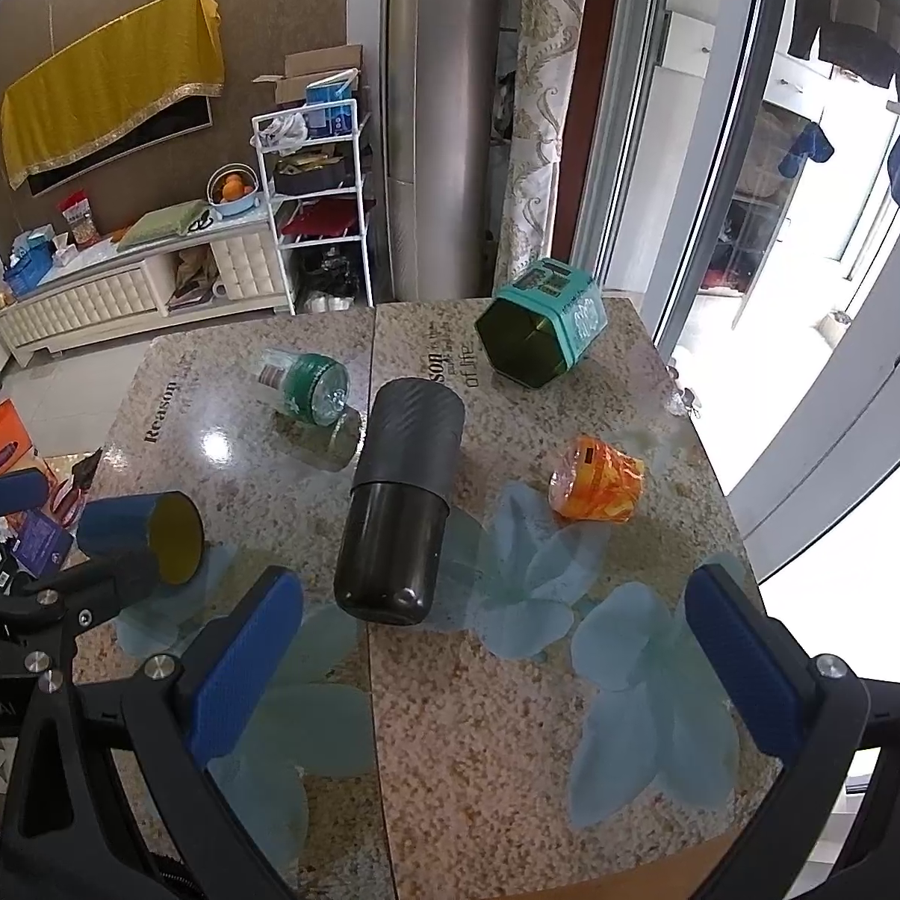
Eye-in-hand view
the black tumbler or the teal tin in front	the black tumbler
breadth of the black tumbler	6.9 cm
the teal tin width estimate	13.2 cm
